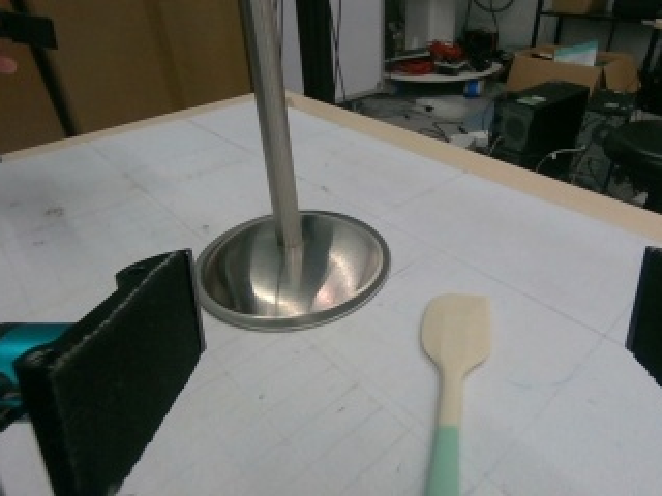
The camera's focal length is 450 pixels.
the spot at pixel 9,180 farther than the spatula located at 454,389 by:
10.7 inches
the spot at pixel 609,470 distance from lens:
7.6 inches
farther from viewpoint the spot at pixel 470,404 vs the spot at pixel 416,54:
the spot at pixel 416,54
